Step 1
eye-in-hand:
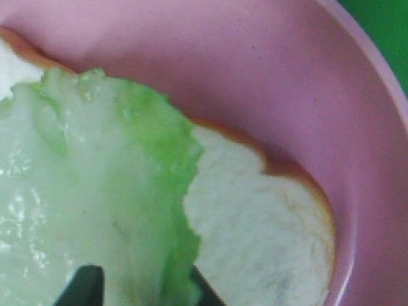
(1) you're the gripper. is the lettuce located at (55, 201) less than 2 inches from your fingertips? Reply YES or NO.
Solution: YES
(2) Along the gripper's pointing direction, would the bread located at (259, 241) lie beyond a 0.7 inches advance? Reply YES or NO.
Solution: YES
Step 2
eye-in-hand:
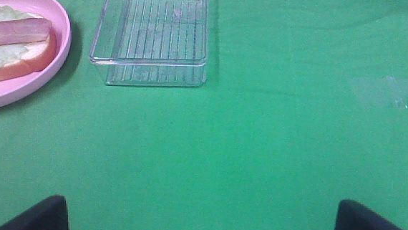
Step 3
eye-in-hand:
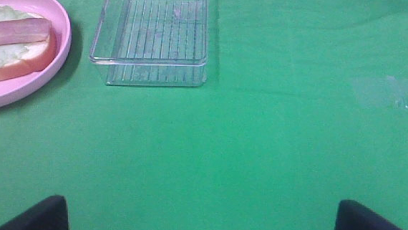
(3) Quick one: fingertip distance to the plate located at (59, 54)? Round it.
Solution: 14 inches
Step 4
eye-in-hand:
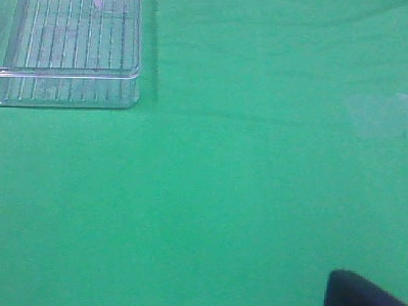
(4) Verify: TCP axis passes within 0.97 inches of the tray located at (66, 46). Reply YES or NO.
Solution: NO
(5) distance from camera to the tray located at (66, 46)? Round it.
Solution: 19 inches
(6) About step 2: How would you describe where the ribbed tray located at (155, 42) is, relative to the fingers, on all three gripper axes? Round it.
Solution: 2 inches left, 0 inches up, 15 inches forward
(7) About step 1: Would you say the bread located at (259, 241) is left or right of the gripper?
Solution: right
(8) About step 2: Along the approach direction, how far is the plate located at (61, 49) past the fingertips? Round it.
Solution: 13 inches
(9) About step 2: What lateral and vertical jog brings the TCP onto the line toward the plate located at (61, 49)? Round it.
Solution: 6 inches left, 0 inches up
